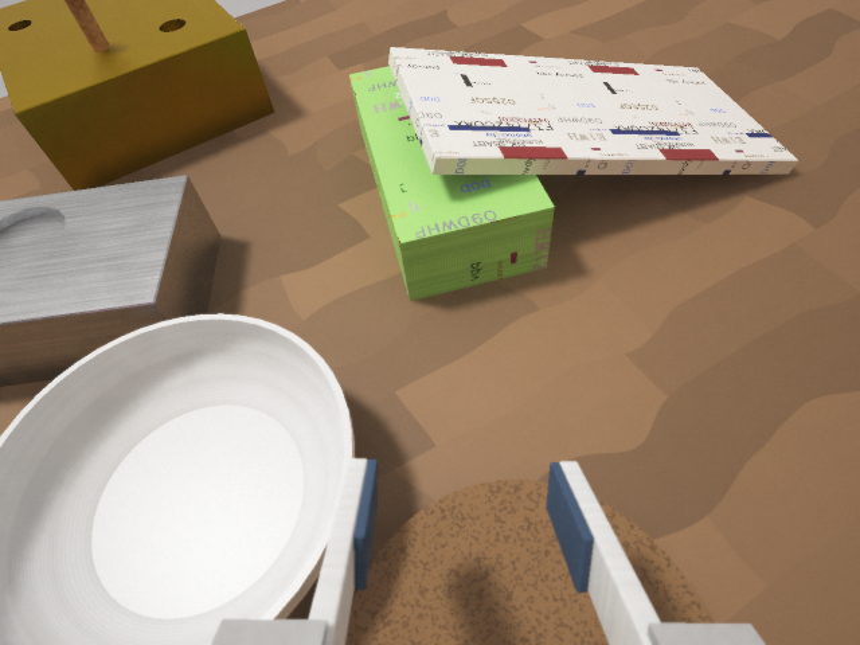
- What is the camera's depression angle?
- ~53 degrees.
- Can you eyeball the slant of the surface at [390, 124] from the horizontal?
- ~0 degrees.
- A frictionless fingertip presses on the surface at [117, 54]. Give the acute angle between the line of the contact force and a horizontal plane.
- ~90 degrees.
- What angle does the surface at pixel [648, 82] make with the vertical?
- ~75 degrees.
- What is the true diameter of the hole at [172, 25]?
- ~0.5 inches.
